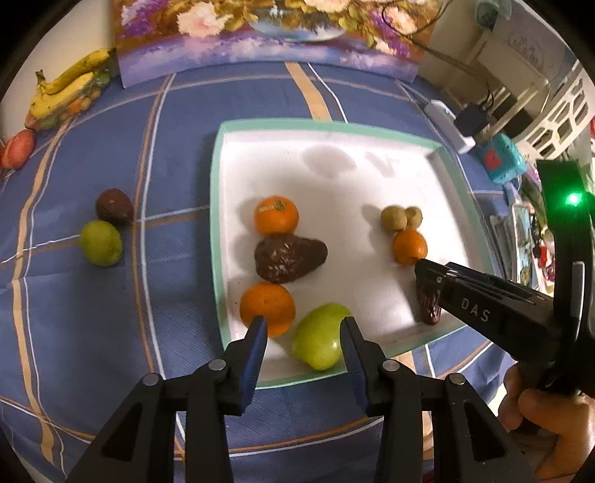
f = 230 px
Prompt: At what distance from the camera does point (401, 116) appear?
1: 0.556 metres
2: 0.289 metres
Response: 2: 0.289 metres

Prompt: Could you estimate how far point (145, 167) is from the camera?
1: 0.184 metres
2: 0.371 metres
3: 0.092 metres
Response: 1: 0.184 metres

Prompt: How far away from the viewer does point (120, 323) sit?
1: 0.219 metres
2: 0.143 metres
Response: 2: 0.143 metres

Prompt: Estimate the camera's range to point (238, 81).
1: 0.882 metres
2: 0.464 metres
3: 0.244 metres
Response: 3: 0.244 metres

Prompt: Okay, point (222, 179) versus point (480, 277): which one's closer to the camera?
1: point (480, 277)
2: point (222, 179)
Response: 1: point (480, 277)

